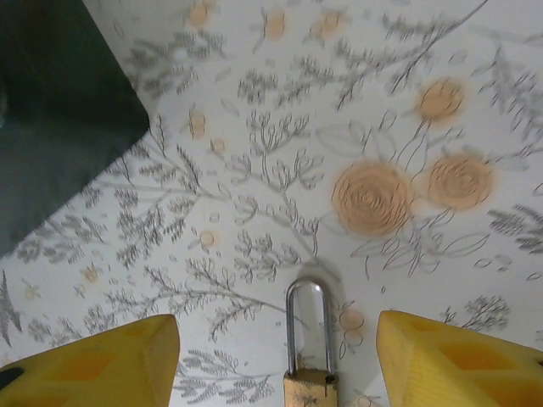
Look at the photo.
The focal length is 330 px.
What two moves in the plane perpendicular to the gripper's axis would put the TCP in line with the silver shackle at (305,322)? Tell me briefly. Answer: Shift 17mm right and 67mm down.
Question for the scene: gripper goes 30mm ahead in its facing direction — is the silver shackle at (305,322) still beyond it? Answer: yes
